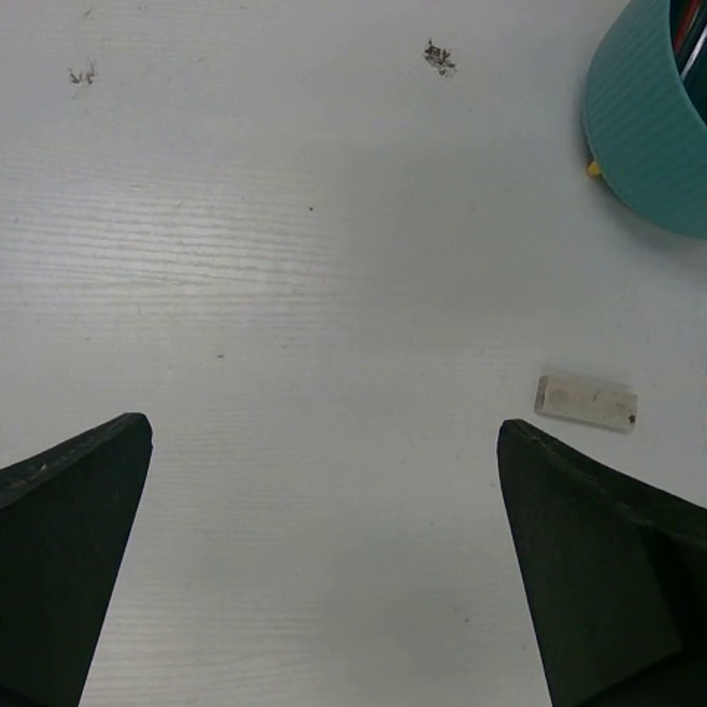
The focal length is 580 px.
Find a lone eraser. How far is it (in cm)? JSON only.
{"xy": [584, 402], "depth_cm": 31.3}
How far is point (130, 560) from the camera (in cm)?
29.5
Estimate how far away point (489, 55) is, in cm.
33.2
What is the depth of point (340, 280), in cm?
31.5
